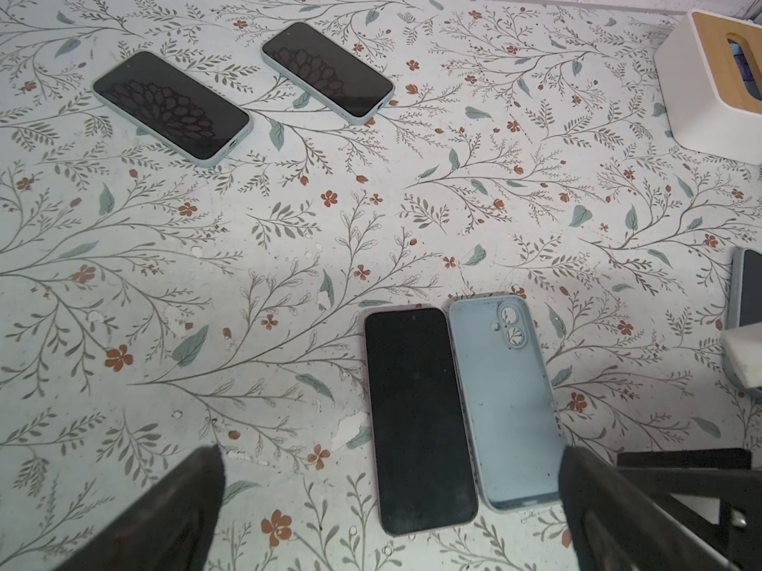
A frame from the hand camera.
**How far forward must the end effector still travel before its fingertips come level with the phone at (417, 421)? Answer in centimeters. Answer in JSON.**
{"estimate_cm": 13.3}

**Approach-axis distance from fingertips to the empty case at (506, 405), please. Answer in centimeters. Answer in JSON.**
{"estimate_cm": 15.1}

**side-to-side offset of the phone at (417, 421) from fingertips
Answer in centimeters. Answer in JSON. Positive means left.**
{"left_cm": -2.2}

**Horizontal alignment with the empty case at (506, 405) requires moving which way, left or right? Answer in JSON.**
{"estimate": "right"}

